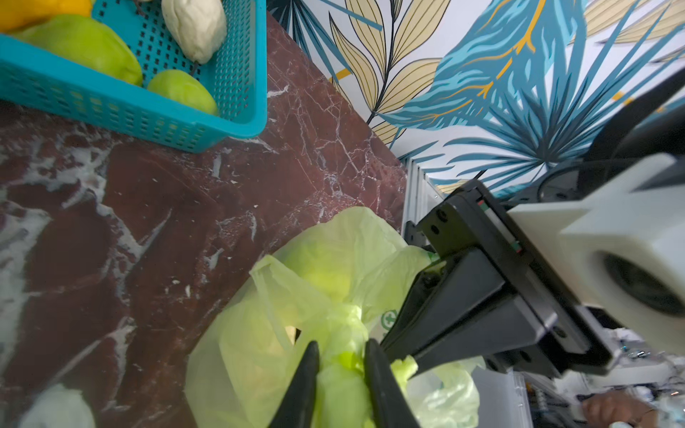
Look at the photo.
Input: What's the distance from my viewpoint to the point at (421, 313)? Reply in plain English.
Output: The z-distance from the camera to the point at (421, 313) is 12.0 centimeters.
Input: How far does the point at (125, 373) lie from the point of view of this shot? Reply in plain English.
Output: The point at (125, 373) appears at a camera distance of 19.9 centimeters.
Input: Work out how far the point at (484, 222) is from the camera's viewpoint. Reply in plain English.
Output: The camera's distance to the point at (484, 222) comes out to 12.8 centimeters.
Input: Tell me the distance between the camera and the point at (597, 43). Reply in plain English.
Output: Relative to the camera, the point at (597, 43) sits at a depth of 43.6 centimeters.
